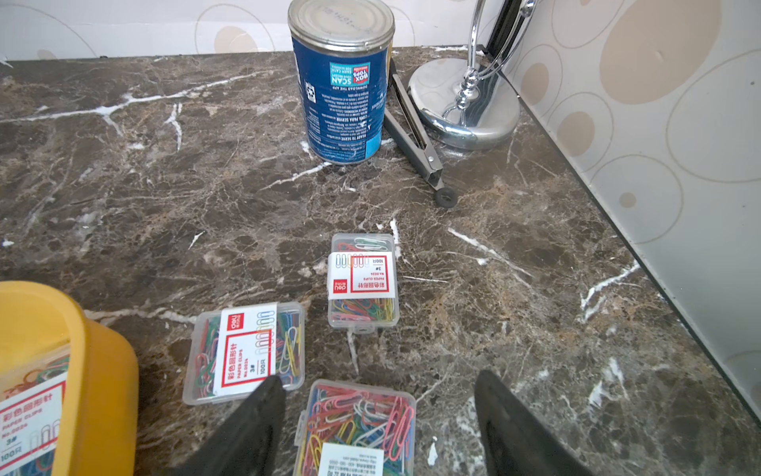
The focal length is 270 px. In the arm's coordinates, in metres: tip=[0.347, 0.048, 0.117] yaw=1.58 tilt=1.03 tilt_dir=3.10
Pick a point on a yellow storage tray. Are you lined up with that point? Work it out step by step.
Yellow storage tray: pixel (104, 364)
Where the gripper would land if lowered vertically: (369, 400)
Offset right in the picture ≈ -0.140 m
Offset up in the picture ≈ 0.012 m
Picture right, in the arm's axes = (cos(yaw), sin(yaw)) = (cos(1.58), sin(1.58)) = (-0.009, 1.000)
Picture up, in the arm's axes = (-sin(yaw), cos(yaw)) = (-1.000, -0.009)
Move = offset right × picture right + offset up × picture up = -0.140 × (-0.009, 1.000) + 0.012 × (-1.000, -0.009) = (-0.011, -0.140) m
Target = tip + move = (0.347, 0.048) + (-0.011, -0.140) = (0.336, -0.092) m
Length of the move = √((-0.011)² + (-0.140)²) = 0.140 m
Lined up (within 0.02 m)? 0.140 ≥ 0.02, so no
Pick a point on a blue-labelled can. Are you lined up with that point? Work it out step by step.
Blue-labelled can: pixel (342, 32)
Where the gripper would land if lowered vertically: (369, 400)
Offset right in the picture ≈ -0.032 m
Offset up in the picture ≈ 0.219 m
Picture right, in the arm's axes = (cos(yaw), sin(yaw)) = (cos(1.58), sin(1.58)) = (-0.009, 1.000)
Picture up, in the arm's axes = (-sin(yaw), cos(yaw)) = (-1.000, -0.009)
Move = offset right × picture right + offset up × picture up = -0.032 × (-0.009, 1.000) + 0.219 × (-1.000, -0.009) = (-0.219, -0.034) m
Target = tip + move = (0.347, 0.048) + (-0.219, -0.034) = (0.128, 0.014) m
Length of the move = √((-0.219)² + (-0.034)²) = 0.222 m
Lined up (within 0.02 m)? 0.222 ≥ 0.02, so no
